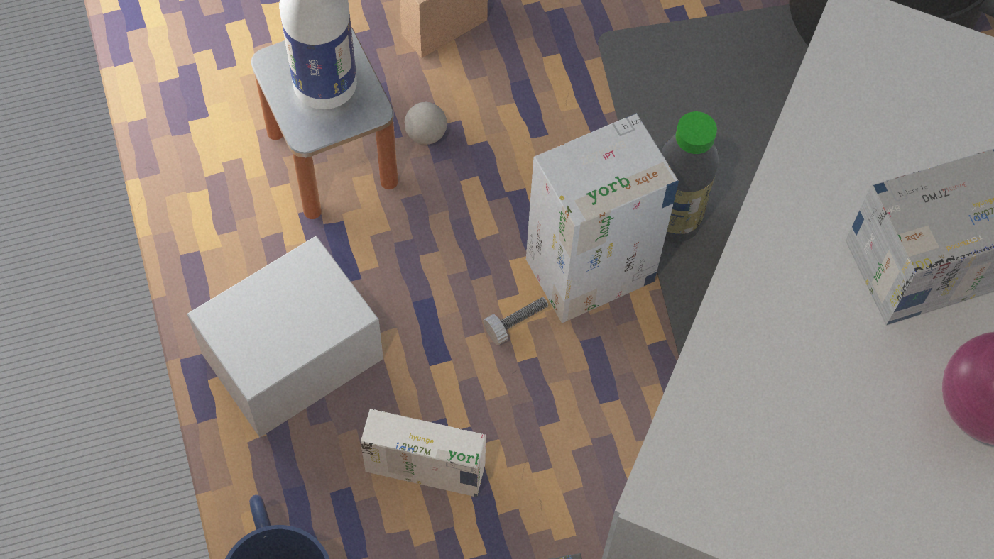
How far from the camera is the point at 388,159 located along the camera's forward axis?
1328 millimetres

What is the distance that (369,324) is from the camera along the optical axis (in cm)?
123.3

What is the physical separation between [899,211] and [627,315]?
0.381 m

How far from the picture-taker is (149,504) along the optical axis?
196.0 cm

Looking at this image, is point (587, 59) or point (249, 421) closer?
point (249, 421)

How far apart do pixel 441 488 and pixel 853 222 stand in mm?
393

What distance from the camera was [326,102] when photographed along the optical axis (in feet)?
4.155

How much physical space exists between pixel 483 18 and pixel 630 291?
0.959ft

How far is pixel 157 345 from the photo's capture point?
6.726 ft

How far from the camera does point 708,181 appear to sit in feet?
4.171

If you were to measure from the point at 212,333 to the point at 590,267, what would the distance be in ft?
0.958

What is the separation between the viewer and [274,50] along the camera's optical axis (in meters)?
1.298

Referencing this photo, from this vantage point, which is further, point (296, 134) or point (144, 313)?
point (144, 313)

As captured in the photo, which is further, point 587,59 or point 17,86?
point 17,86

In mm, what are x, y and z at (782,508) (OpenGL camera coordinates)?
(172, -138, -975)

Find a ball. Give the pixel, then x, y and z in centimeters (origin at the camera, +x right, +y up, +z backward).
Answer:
[425,123], at (-6.0, 13.2, -136.3)

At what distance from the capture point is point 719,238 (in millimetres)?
1357

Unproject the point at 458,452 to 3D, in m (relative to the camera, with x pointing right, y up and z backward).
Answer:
(-0.029, -0.128, -1.200)
